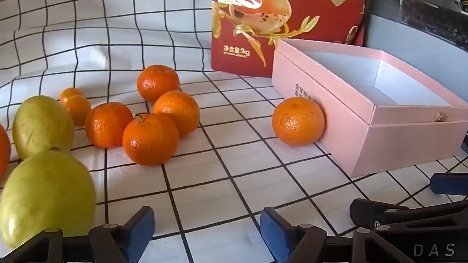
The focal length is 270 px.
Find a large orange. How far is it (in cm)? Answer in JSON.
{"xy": [297, 120], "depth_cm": 21.5}
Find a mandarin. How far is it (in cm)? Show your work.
Location: (150, 141)
Edge pixels: (122, 139), (179, 139)
Size in the image = 179 - 122 = 57 px
True size ≈ 4.5 cm
Depth = focal length · true size / size in the image = 270 · 4.5 / 57 = 21.3 cm
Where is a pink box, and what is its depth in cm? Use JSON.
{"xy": [390, 117], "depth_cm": 16.7}
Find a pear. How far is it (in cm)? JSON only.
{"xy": [50, 191], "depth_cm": 12.9}
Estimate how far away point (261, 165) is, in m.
0.215
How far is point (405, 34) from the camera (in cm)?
29.6
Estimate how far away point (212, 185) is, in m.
0.196
